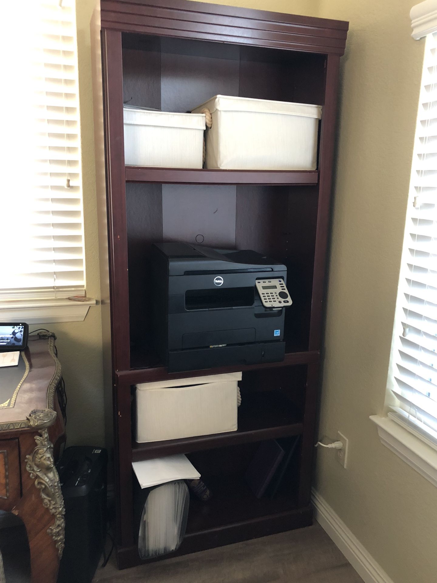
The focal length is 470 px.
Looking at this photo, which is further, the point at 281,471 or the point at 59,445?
the point at 281,471

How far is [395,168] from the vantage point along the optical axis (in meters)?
1.43

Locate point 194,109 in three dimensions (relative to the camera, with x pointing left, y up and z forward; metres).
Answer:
(0.09, 0.65, 1.68)

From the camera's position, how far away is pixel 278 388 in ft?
6.84

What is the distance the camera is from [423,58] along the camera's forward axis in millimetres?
1296

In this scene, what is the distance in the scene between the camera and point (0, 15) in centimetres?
159

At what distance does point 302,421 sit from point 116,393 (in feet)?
2.41

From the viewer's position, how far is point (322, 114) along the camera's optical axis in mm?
1584

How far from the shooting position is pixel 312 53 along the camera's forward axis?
1.57 m

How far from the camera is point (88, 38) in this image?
1672 mm

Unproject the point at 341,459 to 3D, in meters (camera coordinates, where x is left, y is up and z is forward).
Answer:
(-0.47, -0.63, 1.77)

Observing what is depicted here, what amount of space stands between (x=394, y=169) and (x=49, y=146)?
1209 millimetres

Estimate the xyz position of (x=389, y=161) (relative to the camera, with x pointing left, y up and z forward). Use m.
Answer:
(-0.53, 0.40, 1.45)

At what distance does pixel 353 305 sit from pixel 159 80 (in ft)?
3.52

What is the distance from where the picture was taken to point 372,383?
1.58m

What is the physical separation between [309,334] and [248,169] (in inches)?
25.2

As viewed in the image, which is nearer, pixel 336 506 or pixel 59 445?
pixel 59 445

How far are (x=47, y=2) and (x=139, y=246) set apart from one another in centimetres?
89

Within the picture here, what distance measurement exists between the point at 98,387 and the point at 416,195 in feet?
4.59

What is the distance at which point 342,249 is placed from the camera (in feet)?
5.61
